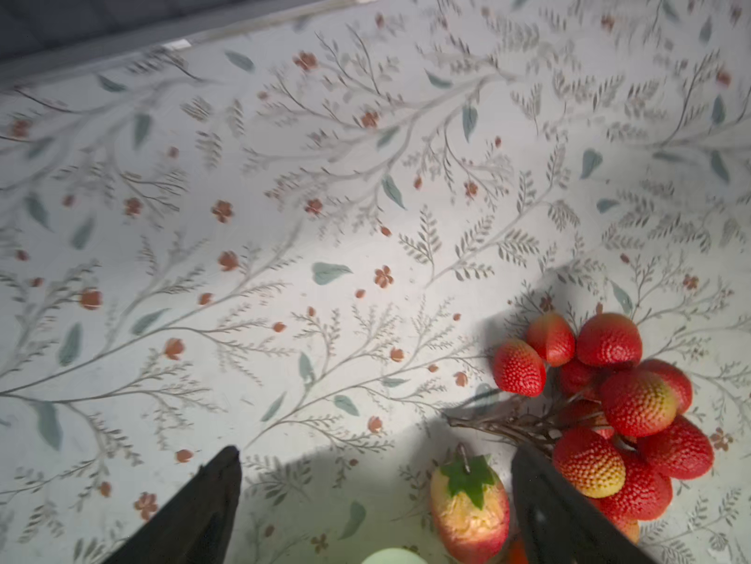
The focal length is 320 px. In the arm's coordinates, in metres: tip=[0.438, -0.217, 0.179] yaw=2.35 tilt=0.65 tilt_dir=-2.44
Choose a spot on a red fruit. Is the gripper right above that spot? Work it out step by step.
Red fruit: pixel (676, 451)
Where the gripper would land: (359, 390)
Offset right in the picture ≈ 0.193 m
Offset up in the picture ≈ -0.029 m
Picture right, in the arm's axes = (cos(yaw), sin(yaw)) = (cos(2.35), sin(2.35)) = (-0.703, 0.711)
Picture up, in the arm's axes = (-sin(yaw), cos(yaw)) = (-0.711, -0.703)
Move = offset right * picture right + offset up * picture up = 0.193 * (-0.703, 0.711) + (-0.029) * (-0.711, -0.703) = (-0.115, 0.158) m
Goal = tip + move = (0.438, -0.217) + (-0.115, 0.158) = (0.323, -0.059) m
Distance to move = sqrt((-0.115)^2 + 0.158^2) = 0.195 m
Lined up (within 0.02 m)? 0.195 >= 0.02, so no
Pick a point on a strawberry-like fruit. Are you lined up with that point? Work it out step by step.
Strawberry-like fruit: pixel (520, 371)
Where the gripper would land: (359, 390)
Offset right in the picture ≈ 0.115 m
Offset up in the picture ≈ 0.016 m
Picture right, in the arm's axes = (cos(yaw), sin(yaw)) = (cos(2.35), sin(2.35)) = (-0.703, 0.711)
Picture up, in the arm's axes = (-sin(yaw), cos(yaw)) = (-0.711, -0.703)
Move = offset right * picture right + offset up * picture up = 0.115 * (-0.703, 0.711) + 0.016 * (-0.711, -0.703) = (-0.092, 0.071) m
Goal = tip + move = (0.438, -0.217) + (-0.092, 0.071) = (0.346, -0.146) m
Distance to move = sqrt((-0.092)^2 + 0.071^2) = 0.116 m
Lined up (within 0.02 m)? 0.116 >= 0.02, so no
